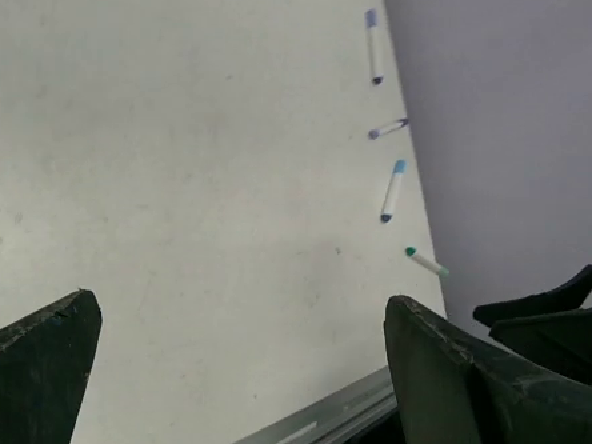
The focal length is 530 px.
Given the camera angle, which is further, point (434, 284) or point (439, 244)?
point (439, 244)

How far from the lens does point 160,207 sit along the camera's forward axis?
43.0 centimetres

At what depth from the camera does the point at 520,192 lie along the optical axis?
0.83m

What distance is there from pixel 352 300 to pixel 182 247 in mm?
263

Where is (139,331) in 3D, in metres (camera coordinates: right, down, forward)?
(-0.120, 0.084, 0.389)

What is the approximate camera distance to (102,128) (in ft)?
1.31

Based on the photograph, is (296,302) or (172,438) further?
(296,302)

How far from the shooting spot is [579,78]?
0.78m

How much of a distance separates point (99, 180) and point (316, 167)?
29.7cm

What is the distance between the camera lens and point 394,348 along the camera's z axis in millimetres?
139

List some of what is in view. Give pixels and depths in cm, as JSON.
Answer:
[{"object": "pen caps", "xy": [371, 19], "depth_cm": 82.4}]

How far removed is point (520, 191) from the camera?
32.56 inches

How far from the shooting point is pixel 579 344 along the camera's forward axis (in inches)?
16.27

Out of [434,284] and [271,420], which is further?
[434,284]

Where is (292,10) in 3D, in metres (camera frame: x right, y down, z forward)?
(-0.005, -0.259, 0.653)

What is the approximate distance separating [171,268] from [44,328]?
1.043 feet

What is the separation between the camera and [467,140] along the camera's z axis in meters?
0.87

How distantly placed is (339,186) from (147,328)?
0.34 metres
